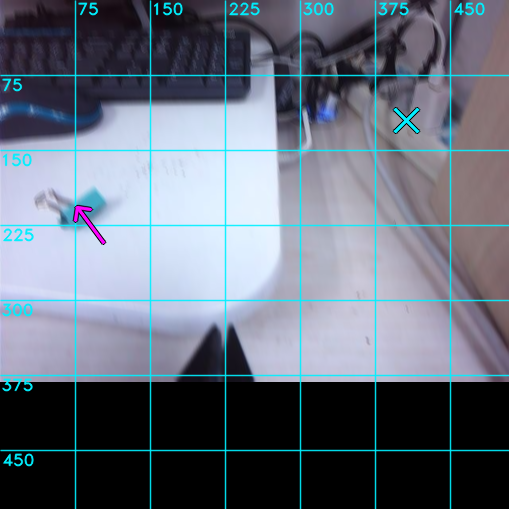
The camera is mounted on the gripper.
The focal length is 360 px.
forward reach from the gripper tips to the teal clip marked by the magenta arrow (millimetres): 119
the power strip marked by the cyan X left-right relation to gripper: right
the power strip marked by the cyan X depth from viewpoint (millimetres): 387
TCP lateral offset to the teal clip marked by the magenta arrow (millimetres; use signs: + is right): -104
